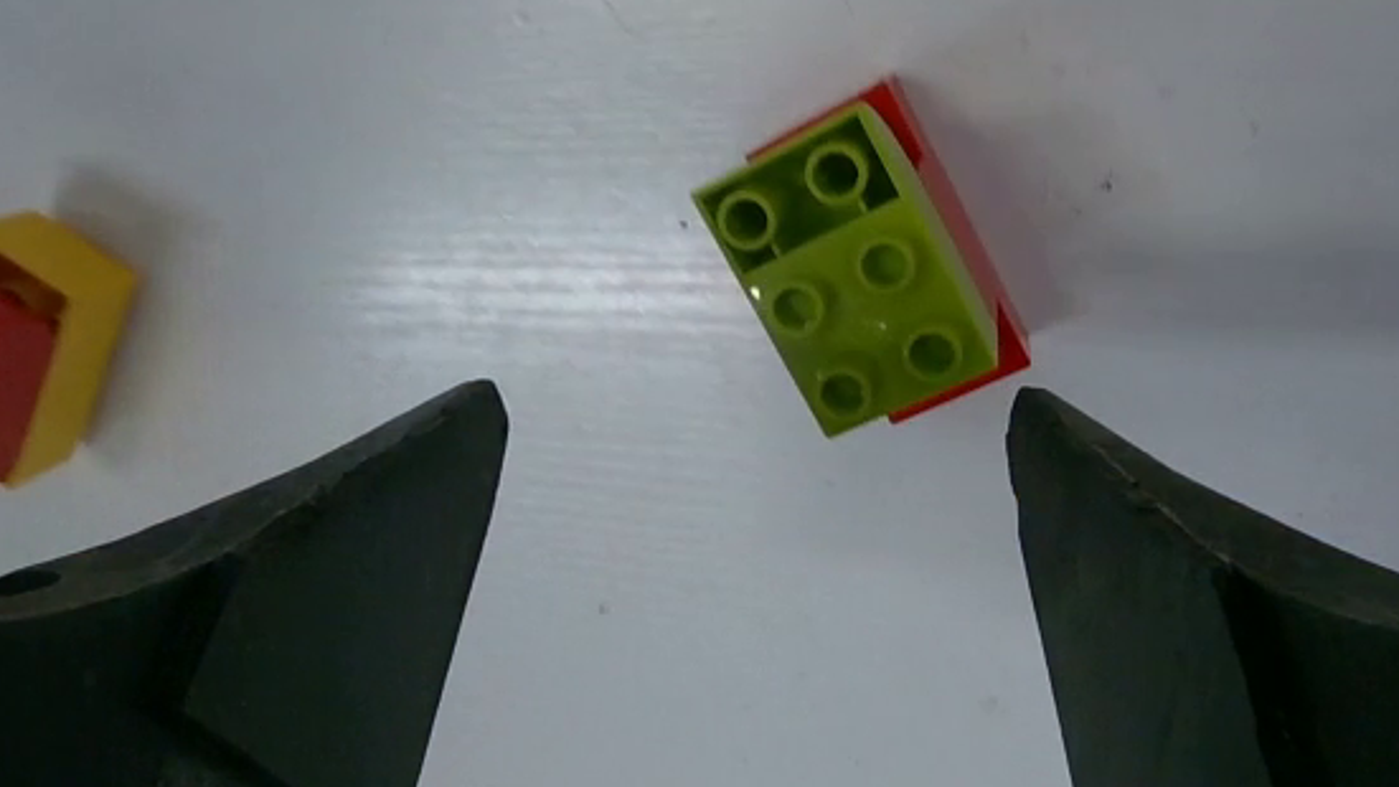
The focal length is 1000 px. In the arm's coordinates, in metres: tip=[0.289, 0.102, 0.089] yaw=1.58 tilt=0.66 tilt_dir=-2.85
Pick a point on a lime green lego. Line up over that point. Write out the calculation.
Lime green lego: at (831, 237)
Where the gripper would land: (775, 375)
Gap right in the picture ≈ 0.010 m
Gap up in the picture ≈ 0.024 m
Picture right, in the arm's axes = (cos(yaw), sin(yaw)) = (cos(1.58), sin(1.58)) = (-0.009, 1.000)
Picture up, in the arm's axes = (-sin(yaw), cos(yaw)) = (-1.000, -0.009)
Move = gap right * picture right + gap up * picture up = 0.010 * (-0.009, 1.000) + 0.024 * (-1.000, -0.009) = (-0.024, 0.010) m
New position = tip + move = (0.289, 0.102) + (-0.024, 0.010) = (0.265, 0.112) m
Length of the move = sqrt((-0.024)^2 + 0.010^2) = 0.026 m
Lined up to begin with (within 0.02 m)? 0.026 >= 0.02, so no
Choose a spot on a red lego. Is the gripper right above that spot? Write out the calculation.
Red lego: at (1, 341)
Where the gripper would land: (775, 375)
Gap right in the picture ≈ -0.179 m
Gap up in the picture ≈ -0.010 m (measured in the arm's xy plane; from this camera angle, the point appears above the landing spot)
Picture right, in the arm's axes = (cos(yaw), sin(yaw)) = (cos(1.58), sin(1.58)) = (-0.009, 1.000)
Picture up, in the arm's axes = (-sin(yaw), cos(yaw)) = (-1.000, -0.009)
Move = gap right * picture right + gap up * picture up = -0.179 * (-0.009, 1.000) + (-0.010) * (-1.000, -0.009) = (0.012, -0.179) m
New position = tip + move = (0.289, 0.102) + (0.012, -0.179) = (0.301, -0.077) m
Length of the move = sqrt(0.012^2 + (-0.179)^2) = 0.179 m
Lined up (within 0.02 m)? 0.179 >= 0.02, so no
